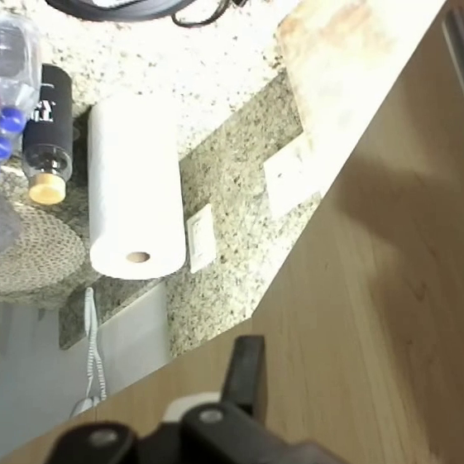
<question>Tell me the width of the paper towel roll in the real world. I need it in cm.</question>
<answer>approximately 15.2 cm</answer>
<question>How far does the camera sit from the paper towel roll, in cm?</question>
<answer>approximately 99.9 cm</answer>
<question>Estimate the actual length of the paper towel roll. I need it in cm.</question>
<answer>approximately 32.5 cm</answer>
